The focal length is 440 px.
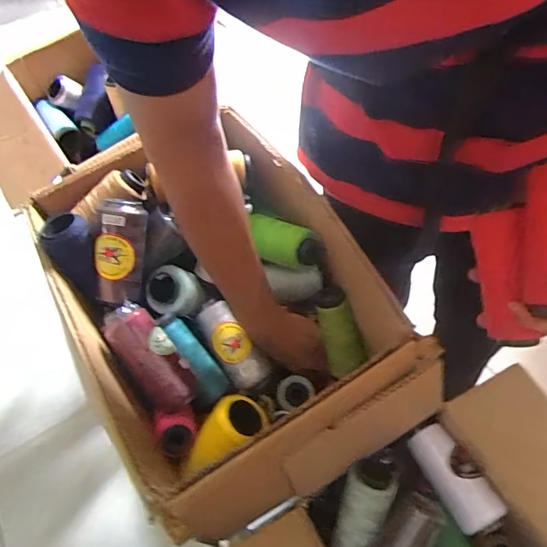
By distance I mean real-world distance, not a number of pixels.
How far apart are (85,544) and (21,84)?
92.7 centimetres

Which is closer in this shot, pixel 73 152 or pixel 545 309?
pixel 545 309

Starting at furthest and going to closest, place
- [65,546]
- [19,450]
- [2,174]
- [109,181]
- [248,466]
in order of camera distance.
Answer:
1. [19,450]
2. [65,546]
3. [2,174]
4. [109,181]
5. [248,466]

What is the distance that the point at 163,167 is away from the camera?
358 mm

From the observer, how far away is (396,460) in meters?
0.52

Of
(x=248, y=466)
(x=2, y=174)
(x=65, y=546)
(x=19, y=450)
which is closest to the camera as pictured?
(x=248, y=466)

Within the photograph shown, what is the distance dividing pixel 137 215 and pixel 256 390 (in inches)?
9.60

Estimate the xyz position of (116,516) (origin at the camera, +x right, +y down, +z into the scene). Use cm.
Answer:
(-35.8, 55.2, 100.8)

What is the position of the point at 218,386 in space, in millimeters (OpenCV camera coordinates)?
(-62, 126, 495)

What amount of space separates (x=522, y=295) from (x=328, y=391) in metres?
0.17

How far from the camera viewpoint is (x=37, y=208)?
0.49 metres

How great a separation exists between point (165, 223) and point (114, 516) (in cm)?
82.3

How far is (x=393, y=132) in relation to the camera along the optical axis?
15.59 inches

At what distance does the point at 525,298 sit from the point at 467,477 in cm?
22.0

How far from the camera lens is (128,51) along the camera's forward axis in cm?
28.3

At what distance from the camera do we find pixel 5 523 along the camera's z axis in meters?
0.96

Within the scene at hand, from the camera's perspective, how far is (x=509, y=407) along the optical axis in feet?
1.44

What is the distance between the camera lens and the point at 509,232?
351 millimetres

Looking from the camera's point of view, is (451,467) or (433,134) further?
(451,467)

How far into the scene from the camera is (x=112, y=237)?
0.46 m

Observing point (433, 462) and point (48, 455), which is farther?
point (48, 455)

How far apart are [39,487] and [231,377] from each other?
2.637 feet

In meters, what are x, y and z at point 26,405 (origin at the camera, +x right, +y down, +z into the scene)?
(-0.583, 0.313, 1.048)
